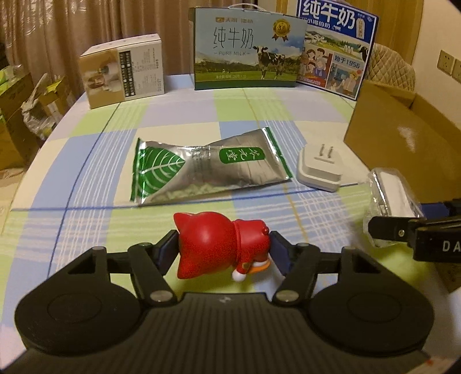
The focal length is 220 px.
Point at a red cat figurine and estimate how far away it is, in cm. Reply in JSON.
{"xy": [213, 243], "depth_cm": 13.0}
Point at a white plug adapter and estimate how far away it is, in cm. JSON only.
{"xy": [320, 168], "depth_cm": 25.9}
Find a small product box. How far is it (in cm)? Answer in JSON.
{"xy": [120, 70], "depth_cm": 36.5}
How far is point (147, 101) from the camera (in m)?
0.420
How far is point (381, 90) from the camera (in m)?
0.238
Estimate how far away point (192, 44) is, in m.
0.386
